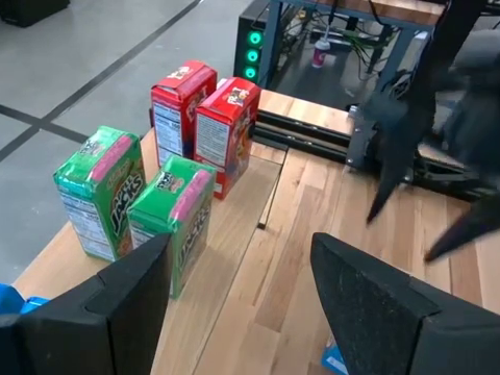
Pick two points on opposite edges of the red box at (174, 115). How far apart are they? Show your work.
Actual span ≈ 13.2 cm
Opposite edges: (158, 165), (192, 61)
Span in pixels = √((192 - 158)² + (165 - 61)²) = 109 px
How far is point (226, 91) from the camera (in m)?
0.354
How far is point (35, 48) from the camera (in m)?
2.671
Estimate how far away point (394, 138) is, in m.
0.262
